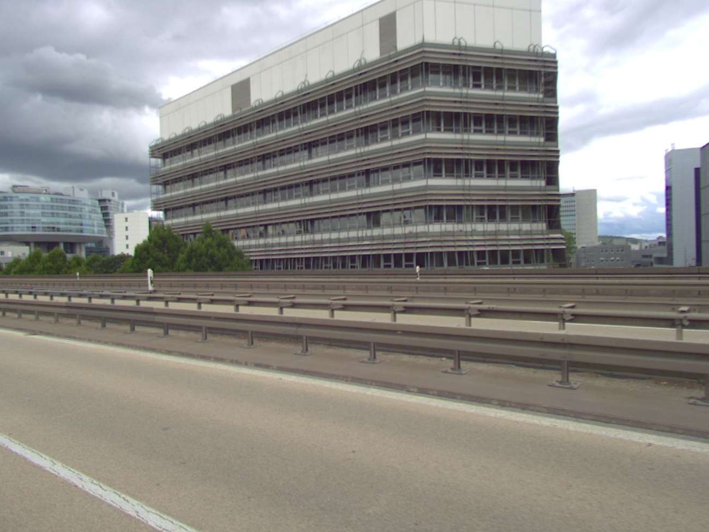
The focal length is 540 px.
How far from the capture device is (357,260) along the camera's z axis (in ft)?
189

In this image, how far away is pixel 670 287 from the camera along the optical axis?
1849 centimetres

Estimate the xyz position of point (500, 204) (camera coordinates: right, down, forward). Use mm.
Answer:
(13618, -5640, 53001)

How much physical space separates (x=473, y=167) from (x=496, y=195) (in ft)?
11.6

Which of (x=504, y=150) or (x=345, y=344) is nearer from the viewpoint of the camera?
(x=345, y=344)

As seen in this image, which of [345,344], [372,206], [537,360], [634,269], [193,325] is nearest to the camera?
[537,360]

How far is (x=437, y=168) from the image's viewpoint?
60.5 meters

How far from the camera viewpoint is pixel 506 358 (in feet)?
24.8

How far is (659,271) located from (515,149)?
37731mm

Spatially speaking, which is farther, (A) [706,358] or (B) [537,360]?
(B) [537,360]

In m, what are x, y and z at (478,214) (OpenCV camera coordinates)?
(11.79, -4.82, 53.81)

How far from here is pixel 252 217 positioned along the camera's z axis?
6721 cm

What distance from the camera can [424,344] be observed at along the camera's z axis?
23.3 feet

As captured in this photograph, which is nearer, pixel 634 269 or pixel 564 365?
pixel 564 365

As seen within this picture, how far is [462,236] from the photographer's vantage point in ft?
169

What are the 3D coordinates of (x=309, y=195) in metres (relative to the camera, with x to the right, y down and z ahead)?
(-5.28, -7.93, 62.13)

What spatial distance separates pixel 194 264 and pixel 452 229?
79.8 ft

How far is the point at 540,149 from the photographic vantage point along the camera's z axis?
56.6 m

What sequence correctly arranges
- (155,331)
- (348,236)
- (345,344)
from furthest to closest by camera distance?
1. (348,236)
2. (155,331)
3. (345,344)

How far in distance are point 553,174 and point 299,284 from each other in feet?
172

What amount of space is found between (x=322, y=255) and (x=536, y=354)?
2079 inches

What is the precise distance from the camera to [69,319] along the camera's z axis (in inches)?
588

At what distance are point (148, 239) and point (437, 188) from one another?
1102 inches
